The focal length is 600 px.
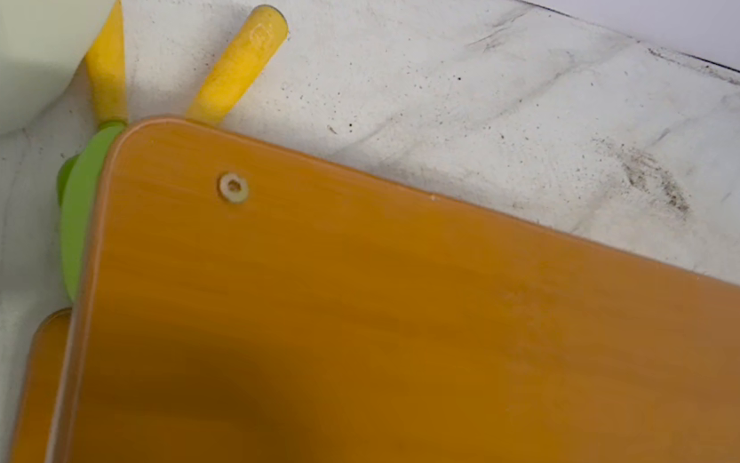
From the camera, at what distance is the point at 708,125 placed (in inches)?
26.57

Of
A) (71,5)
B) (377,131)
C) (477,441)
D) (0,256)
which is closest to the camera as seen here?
(477,441)

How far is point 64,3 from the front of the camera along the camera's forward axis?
0.18 meters

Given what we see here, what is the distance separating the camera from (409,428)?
0.465ft

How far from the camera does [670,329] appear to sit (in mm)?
214

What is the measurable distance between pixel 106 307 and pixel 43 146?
189 millimetres

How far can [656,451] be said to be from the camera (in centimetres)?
18.6

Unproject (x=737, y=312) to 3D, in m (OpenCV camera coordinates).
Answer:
(0.116, 0.024, 0.239)

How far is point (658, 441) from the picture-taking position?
188 mm

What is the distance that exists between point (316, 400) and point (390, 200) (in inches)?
2.28

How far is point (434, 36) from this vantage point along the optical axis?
0.49 m

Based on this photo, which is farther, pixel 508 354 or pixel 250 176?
pixel 508 354

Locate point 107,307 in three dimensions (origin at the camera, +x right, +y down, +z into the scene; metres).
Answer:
(-0.052, 0.014, 0.111)

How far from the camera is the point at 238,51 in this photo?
1.059ft

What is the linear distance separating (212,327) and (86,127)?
7.94 inches

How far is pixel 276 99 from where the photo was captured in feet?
1.19

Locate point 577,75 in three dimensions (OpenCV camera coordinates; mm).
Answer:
(170, -129, 579)

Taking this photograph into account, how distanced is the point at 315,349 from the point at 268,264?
20mm

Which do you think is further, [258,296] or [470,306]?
[470,306]

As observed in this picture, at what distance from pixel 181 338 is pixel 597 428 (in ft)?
0.37

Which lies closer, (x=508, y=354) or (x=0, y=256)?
(x=508, y=354)

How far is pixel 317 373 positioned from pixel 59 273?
0.17 metres

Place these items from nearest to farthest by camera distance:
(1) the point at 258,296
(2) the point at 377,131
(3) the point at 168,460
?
(3) the point at 168,460 < (1) the point at 258,296 < (2) the point at 377,131
